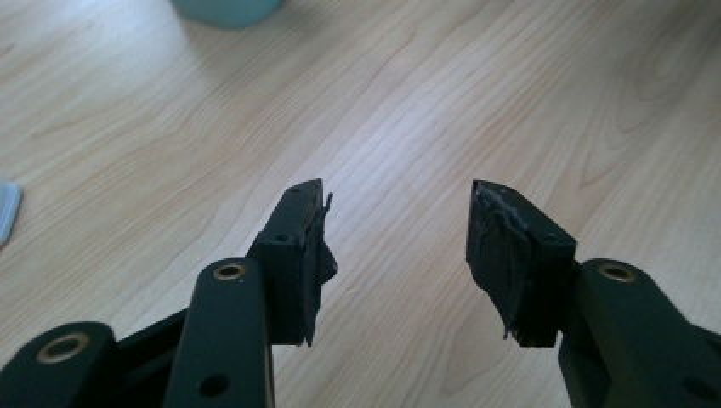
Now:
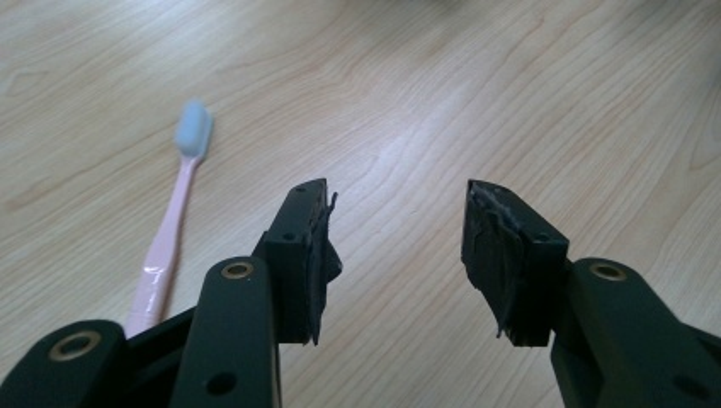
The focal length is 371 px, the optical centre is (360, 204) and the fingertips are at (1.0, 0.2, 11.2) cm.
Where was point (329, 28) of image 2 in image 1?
[168, 71]
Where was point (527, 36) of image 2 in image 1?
[396, 54]
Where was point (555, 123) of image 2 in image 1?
[426, 149]
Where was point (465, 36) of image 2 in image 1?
[324, 62]
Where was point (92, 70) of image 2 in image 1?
out of view
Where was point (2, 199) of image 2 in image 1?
out of view
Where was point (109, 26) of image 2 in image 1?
out of view
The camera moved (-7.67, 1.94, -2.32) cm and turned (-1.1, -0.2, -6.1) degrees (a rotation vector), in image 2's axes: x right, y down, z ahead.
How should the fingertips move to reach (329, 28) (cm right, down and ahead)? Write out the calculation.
Match in image 1: (168, 71)
Lens distortion: small
With the camera's turn undone = (168, 71) rotated by (1.1, 0.2, 6.1) degrees = (184, 43)
Parallax in x = 184 - 329 = -145 px
Pixels from centre = 184 - 360 = -176 px
Depth = (focal length * move right - pixels from centre * move ahead) / parallax = (371 * (-7.67) - (-176) * (-2.32)) / (-145) = (-2845.57 - 408.32) / (-145) = -3253.89 / (-145) = 22.4 cm
Right of the camera = (x - centre x) * depth / focal length = (329 - 360) * 22.4 / 371 = -1.9 cm
Down from the camera = (y - centre y) * depth / focal length = (28 - 204) * 22.4 / 371 = -10.6 cm
Offset = (right, down, depth) - fingertips = (-1.9, -10.6, 22.4) - (1.0, 0.2, 11.2) = (-2.9, -10.8, 11.2) cm
Is that point where the fingertips would close? no
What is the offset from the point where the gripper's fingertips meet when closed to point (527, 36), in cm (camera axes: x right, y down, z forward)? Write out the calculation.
Match in image 1: (396, 54)
Lens distortion: small
With the camera's turn undone = (396, 54) rotated by (1.1, 0.2, 6.1) degrees = (414, 50)
Parallax in x = 414 - 527 = -113 px
Pixels from centre = 414 - 360 = 54 px
Depth = (focal length * move right - pixels from centre * move ahead) / parallax = (371 * (-7.67) - 54 * (-2.32)) / (-113) = (-2845.57 - (-125.28)) / (-113) = -2720.29 / (-113) = 24.1 cm
Right of the camera: about 11.0 cm
Down from the camera: about -11.0 cm
Offset = (right, down, depth) - fingertips = (11.0, -11.0, 24.1) - (1.0, 0.2, 11.2) = (10.0, -11.2, 12.9) cm
Is that point where the fingertips would close? no
